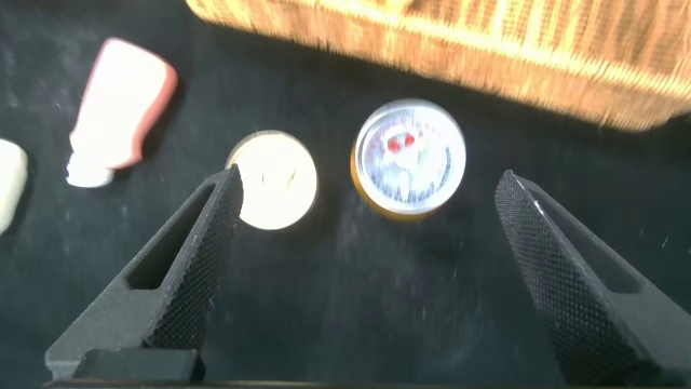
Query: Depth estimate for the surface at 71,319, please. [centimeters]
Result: About 28.9 centimeters.
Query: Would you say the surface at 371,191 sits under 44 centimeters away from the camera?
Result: Yep.
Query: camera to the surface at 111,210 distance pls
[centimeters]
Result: About 29.0 centimeters.
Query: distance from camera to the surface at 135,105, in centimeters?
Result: About 26.8 centimeters.
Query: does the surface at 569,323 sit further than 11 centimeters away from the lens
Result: Nope.
